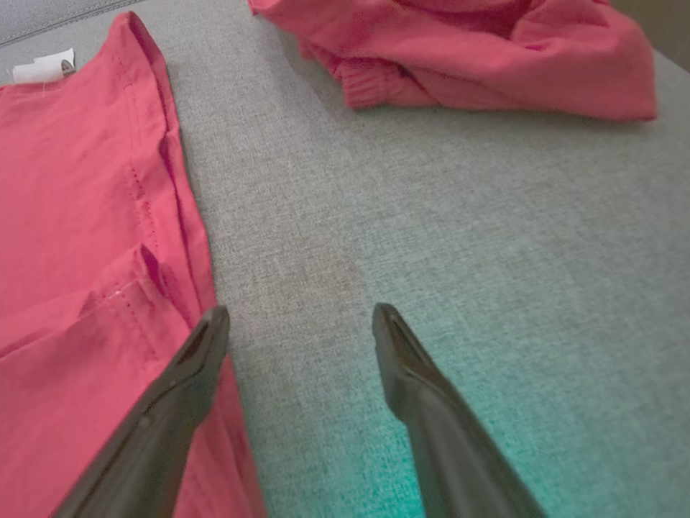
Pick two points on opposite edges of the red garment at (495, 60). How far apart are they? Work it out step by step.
Actual span ≈ 12.8 cm
Endpoints: (318, 60), (652, 60)
Span in pixels = 652 - 318 = 334 px
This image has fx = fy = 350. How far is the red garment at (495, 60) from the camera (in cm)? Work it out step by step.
Distance from the camera = focal length × actual span / span in pixels = 350 × 12.8 / 334 = 13.4 cm
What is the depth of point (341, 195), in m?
0.134
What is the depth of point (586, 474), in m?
0.087
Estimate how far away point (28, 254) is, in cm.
13.3
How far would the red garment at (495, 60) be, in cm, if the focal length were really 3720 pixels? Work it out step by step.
Distance from the camera = focal length × actual span / span in pixels = 3720 × 12.8 / 334 = 142.6 cm
